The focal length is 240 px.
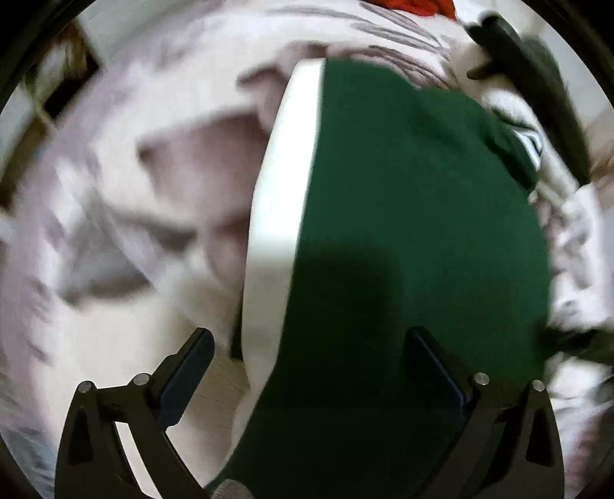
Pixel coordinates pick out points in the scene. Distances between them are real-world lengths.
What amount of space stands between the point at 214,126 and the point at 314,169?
11.7 cm

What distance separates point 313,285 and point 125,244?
5.72 inches

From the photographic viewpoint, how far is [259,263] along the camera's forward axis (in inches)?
4.30

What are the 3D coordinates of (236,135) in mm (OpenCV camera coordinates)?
(-58, -100, 162)

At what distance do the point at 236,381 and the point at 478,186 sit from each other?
214 mm

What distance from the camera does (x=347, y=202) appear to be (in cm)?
11.6

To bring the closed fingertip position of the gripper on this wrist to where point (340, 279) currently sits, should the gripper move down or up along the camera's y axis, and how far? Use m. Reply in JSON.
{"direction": "up", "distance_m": 0.026}

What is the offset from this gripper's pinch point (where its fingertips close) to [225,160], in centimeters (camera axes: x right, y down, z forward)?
(-6.3, -11.0, 2.6)

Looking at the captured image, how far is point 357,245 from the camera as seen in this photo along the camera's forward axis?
0.113m

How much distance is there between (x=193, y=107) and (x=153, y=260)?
15.2cm

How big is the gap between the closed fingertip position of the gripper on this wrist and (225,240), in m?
0.072

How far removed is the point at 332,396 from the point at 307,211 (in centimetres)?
9.0

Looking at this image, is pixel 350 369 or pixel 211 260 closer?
pixel 350 369

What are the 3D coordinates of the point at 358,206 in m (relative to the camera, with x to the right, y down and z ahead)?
(0.025, -0.028, 0.117)

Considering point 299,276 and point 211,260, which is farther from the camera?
point 211,260

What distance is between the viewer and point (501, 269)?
0.123m

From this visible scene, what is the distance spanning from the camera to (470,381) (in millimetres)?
61

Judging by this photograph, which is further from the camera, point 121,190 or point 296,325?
point 121,190

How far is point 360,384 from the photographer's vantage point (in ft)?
0.325

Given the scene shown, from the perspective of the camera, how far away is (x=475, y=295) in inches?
4.57

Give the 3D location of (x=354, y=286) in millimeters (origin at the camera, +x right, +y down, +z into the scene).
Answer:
(21, 12, 109)

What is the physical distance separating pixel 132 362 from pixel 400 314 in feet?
0.578

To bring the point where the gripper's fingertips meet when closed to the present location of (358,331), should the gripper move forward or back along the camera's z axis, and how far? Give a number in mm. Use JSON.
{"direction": "back", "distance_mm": 25}

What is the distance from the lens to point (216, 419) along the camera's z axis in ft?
0.379

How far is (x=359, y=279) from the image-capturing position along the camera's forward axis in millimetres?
110
